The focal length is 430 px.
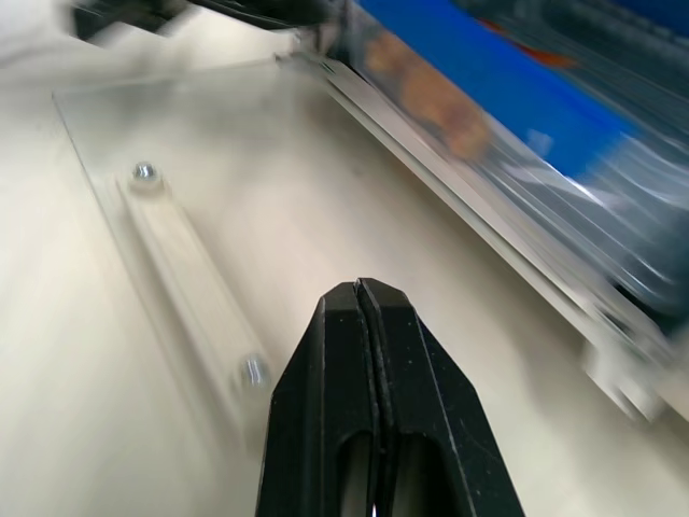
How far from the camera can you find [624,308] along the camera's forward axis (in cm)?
14.5

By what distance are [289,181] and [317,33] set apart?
8.4 cm

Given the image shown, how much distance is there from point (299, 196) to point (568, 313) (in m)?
0.13

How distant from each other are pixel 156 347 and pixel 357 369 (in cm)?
11.3

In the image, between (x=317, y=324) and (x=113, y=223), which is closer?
(x=317, y=324)

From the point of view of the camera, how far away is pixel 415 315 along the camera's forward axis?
74 millimetres

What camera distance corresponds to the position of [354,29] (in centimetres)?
22.4

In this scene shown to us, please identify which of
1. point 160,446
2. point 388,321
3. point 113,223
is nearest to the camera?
point 388,321

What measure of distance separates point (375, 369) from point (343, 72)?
203 millimetres

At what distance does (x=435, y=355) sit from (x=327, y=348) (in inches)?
0.68

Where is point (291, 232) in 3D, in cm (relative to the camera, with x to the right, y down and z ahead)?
(-2.2, -1.2, 20.0)

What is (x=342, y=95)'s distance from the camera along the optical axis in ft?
0.74

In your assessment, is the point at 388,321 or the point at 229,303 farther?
the point at 229,303

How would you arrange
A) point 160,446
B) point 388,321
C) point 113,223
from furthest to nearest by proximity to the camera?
point 113,223 → point 160,446 → point 388,321

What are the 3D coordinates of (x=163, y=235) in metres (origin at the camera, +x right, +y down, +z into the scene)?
(-0.073, -0.009, 0.175)

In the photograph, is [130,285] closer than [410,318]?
No

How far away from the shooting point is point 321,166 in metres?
0.23

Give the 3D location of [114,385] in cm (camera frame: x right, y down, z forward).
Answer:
(-7.7, 4.4, 14.6)

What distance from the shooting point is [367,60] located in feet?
0.74

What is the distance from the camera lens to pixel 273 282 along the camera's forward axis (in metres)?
0.18

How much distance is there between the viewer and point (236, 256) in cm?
18.2

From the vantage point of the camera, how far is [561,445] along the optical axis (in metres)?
0.15

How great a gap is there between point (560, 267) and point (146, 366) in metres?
0.15
